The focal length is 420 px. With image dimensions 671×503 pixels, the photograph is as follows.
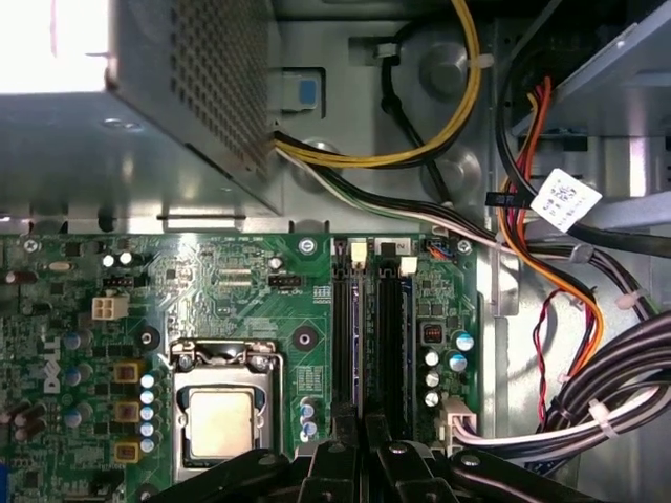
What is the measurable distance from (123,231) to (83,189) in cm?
8.1

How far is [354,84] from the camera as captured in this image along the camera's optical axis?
8.12 inches

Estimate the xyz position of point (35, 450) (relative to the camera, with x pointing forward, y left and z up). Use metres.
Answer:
(0.195, 0.141, -0.092)

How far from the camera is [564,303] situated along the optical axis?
0.209 meters

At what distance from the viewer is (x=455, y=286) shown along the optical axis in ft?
0.634

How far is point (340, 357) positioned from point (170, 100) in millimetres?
138

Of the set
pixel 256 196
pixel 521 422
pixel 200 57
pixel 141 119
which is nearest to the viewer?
pixel 141 119

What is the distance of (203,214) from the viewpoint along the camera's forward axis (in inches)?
7.73

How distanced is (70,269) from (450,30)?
0.718 feet

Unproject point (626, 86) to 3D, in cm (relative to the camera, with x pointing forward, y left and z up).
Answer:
(14.2, -10.1, 5.8)

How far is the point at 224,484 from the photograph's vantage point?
0.090 meters

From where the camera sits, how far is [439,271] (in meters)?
0.193

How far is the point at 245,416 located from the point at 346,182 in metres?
0.115

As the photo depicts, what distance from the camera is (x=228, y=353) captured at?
192 mm

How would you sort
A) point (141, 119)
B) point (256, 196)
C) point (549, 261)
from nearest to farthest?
point (141, 119) < point (256, 196) < point (549, 261)

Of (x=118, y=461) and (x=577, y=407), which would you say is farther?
(x=118, y=461)

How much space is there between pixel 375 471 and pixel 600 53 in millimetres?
140

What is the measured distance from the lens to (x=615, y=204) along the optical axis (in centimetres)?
11.1

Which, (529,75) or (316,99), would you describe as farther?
(316,99)

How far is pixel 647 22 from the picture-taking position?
0.110 meters

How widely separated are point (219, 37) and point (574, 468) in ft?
0.553

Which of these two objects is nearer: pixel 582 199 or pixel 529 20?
pixel 582 199

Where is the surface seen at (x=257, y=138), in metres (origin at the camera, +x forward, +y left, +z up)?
(0.149, 0.027, 0.042)
